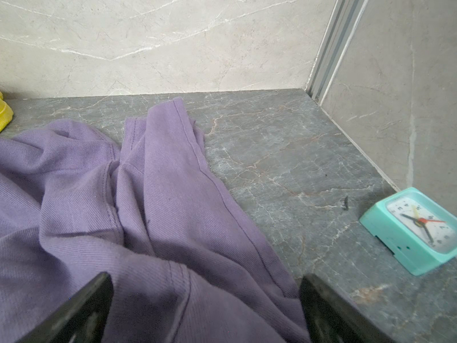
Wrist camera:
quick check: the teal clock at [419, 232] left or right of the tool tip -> right
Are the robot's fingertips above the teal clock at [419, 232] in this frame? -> no
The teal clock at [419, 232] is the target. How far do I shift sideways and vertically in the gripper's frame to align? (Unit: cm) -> right 18.6 cm / down 3.3 cm
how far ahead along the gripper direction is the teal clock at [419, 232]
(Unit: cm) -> 6.9 cm
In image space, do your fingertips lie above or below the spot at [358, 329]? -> above
